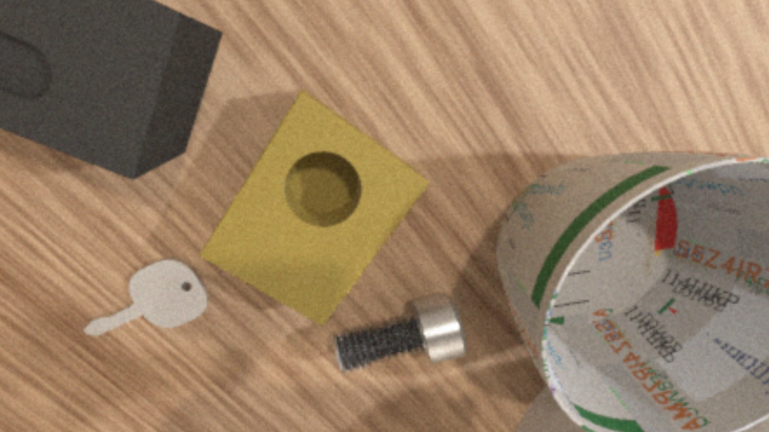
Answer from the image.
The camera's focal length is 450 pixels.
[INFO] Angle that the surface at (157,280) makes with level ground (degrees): 0°
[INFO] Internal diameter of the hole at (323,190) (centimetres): 2.4 centimetres
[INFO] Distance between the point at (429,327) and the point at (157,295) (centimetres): 10.3 centimetres
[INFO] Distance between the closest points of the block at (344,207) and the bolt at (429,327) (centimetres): 1.2 centimetres
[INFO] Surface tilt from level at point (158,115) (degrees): 89°
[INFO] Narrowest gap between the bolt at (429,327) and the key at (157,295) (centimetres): 5.0 centimetres
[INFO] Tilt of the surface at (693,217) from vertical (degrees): 13°
